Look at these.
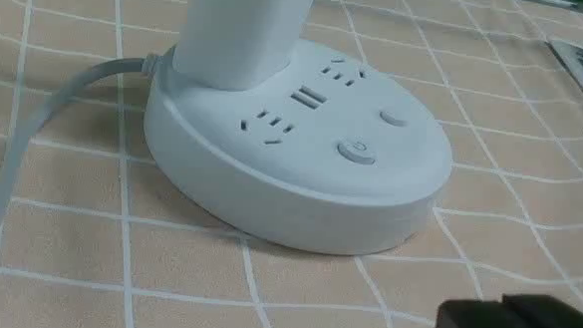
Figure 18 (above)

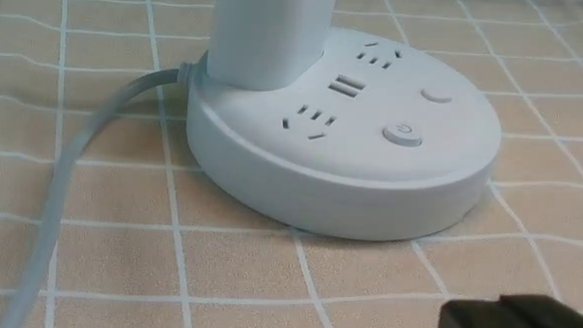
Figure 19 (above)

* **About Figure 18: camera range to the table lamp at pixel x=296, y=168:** 35.4 cm
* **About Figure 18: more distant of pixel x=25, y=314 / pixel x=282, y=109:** pixel x=282, y=109
